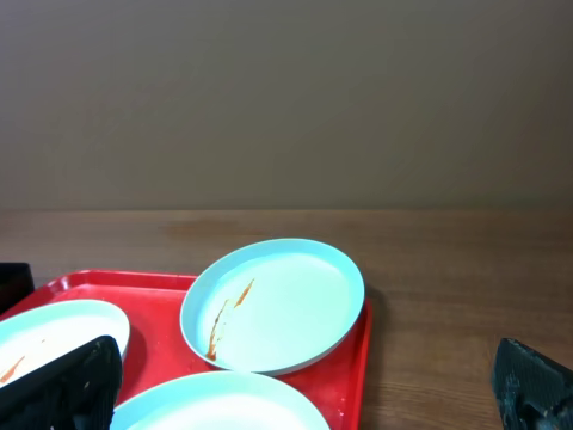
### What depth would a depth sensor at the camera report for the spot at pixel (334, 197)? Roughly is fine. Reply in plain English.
The camera is separated from the spot at pixel (334, 197) by 64 centimeters.

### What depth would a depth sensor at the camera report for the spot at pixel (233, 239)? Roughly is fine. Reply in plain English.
The camera is separated from the spot at pixel (233, 239) by 58 centimeters.

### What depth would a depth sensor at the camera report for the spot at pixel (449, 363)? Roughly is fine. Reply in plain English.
The camera is separated from the spot at pixel (449, 363) by 32 centimeters.

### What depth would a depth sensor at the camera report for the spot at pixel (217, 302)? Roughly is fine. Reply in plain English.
The camera is separated from the spot at pixel (217, 302) by 41 centimeters.

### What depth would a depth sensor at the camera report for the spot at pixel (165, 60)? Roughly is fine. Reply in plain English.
The camera is separated from the spot at pixel (165, 60) by 61 centimeters.

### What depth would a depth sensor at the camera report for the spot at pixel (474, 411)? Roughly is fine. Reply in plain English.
The camera is separated from the spot at pixel (474, 411) by 28 centimeters.

